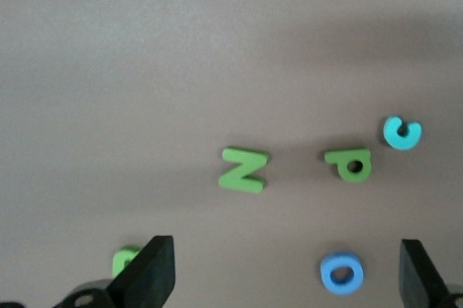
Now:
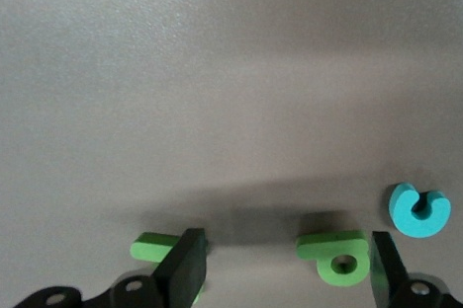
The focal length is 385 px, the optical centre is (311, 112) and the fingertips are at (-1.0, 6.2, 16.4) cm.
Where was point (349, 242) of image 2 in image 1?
[357, 151]
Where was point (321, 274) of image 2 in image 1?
[340, 173]
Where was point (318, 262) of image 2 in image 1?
[338, 164]
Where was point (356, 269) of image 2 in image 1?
[362, 170]
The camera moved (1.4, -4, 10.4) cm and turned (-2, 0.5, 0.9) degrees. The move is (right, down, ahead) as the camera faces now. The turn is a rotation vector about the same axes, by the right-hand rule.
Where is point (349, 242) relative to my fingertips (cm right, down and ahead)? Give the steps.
Same point in image 1: (357, 151)
Lens distortion: small
With the camera's turn undone = (357, 151) rotated by (2, -0.5, -0.9) degrees = (354, 137)
Parallax in y = 137 - 242 = -105 px
Pixels from centre = 137 - 112 = 25 px
Depth = (focal length × move down - pixels from centre × move ahead) / parallax = (385 × (-4) - 25 × 10.4) / (-105) = (-1540 - 260) / (-105) = -1800 / (-105) = 17.1 cm
Right of the camera = (x - centre x) × depth / focal length = (349 - 311) × 17.1 / 385 = 1.7 cm
Down from the camera = (y - centre y) × depth / focal length = (242 - 112) × 17.1 / 385 = 5.8 cm
Offset = (right, down, depth) - fingertips = (1.7, 5.8, 17.1) - (-1.0, 6.2, 16.4) = (2.7, -0.4, 0.7) cm
Between the fingers? maybe
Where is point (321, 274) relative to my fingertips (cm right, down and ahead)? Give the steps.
Same point in image 1: (340, 173)
Lens distortion: small
With the camera's turn undone = (340, 173) rotated by (2, -0.5, -0.9) degrees = (337, 159)
Parallax in y = 159 - 274 = -115 px
Pixels from centre = 159 - 112 = 47 px
Depth = (focal length × move down - pixels from centre × move ahead) / parallax = (385 × (-4) - 47 × 10.4) / (-115) = (-1540 - 488.8) / (-115) = -2028.8 / (-115) = 17.6 cm
Right of the camera = (x - centre x) × depth / focal length = (321 - 311) × 17.6 / 385 = 0.5 cm
Down from the camera = (y - centre y) × depth / focal length = (274 - 112) × 17.6 / 385 = 7.4 cm
Offset = (right, down, depth) - fingertips = (0.5, 7.4, 17.6) - (-1.0, 6.2, 16.4) = (1.5, 1.2, 1.2) cm
Between the fingers? maybe
